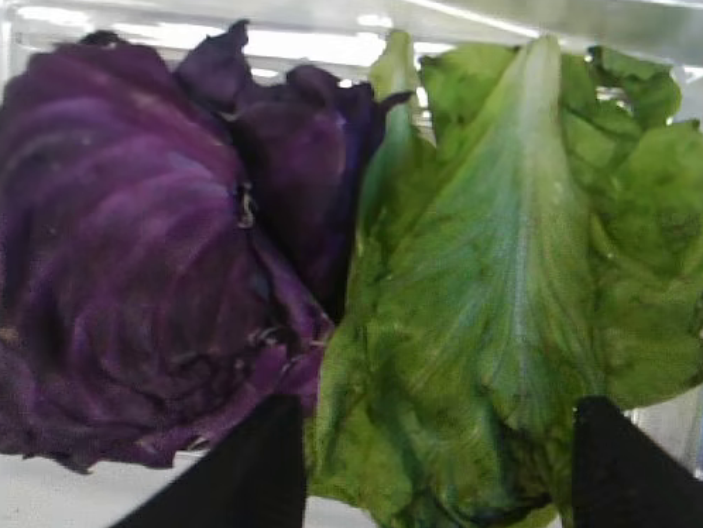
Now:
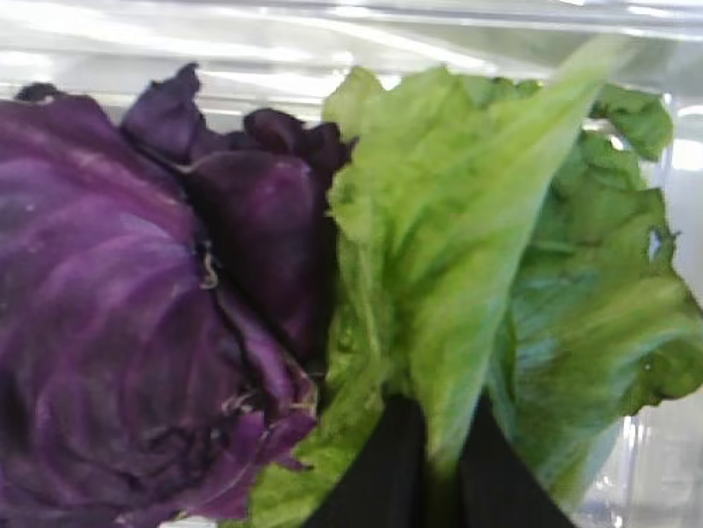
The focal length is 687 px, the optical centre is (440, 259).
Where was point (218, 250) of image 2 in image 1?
[255, 193]
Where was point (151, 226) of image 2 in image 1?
[197, 166]
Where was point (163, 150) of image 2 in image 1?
[211, 98]
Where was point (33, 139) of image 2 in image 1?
[95, 79]
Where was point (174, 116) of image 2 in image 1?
[224, 67]
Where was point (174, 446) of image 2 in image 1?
[200, 373]
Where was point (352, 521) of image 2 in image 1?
on the gripper
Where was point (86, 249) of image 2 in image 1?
[135, 182]
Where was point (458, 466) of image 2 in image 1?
on the gripper
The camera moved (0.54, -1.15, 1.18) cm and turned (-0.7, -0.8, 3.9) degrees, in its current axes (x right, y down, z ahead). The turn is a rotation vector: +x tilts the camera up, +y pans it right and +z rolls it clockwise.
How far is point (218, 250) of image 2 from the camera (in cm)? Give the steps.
Match in image 1: (255, 193)
Lens distortion: small
Without the rotation = (255, 193) rotated by (0.7, 0.8, -3.9) degrees = (261, 197)
Disparity in y = 197 - 250 = -53 px
Pixels from centre = 197 - 259 = -62 px
Depth = (focal length · move down - pixels from centre · move ahead) / disparity = (687 · (-1.15) - (-62) · 1.18) / (-53) = (-790.05 - (-73.16)) / (-53) = -716.89 / (-53) = 13.5 cm
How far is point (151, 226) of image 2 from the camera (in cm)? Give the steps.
Match in image 1: (197, 166)
Lens distortion: small
Without the rotation = (197, 166) rotated by (0.7, 0.8, -3.9) degrees = (201, 174)
Disparity in y = 174 - 226 = -52 px
Pixels from centre = 174 - 259 = -85 px
Depth = (focal length · move down - pixels from centre · move ahead) / disparity = (687 · (-1.15) - (-85) · 1.18) / (-52) = (-790.05 - (-100.3)) / (-52) = -689.75 / (-52) = 13.3 cm
